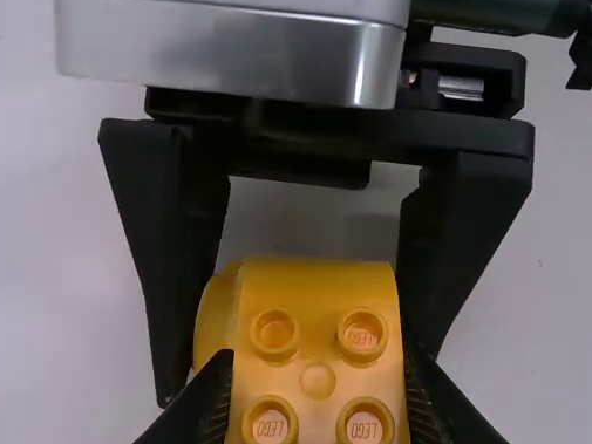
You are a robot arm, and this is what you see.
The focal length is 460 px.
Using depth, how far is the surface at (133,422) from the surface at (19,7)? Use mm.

I'd say 256 millimeters.

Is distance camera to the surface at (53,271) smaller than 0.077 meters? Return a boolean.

false

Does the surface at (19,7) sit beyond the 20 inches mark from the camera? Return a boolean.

false

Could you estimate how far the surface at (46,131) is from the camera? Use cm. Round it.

22 centimeters from the camera.

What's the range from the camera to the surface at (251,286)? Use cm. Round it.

Estimated at 10 centimeters.

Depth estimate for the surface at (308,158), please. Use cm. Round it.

Depth: 15 centimeters.

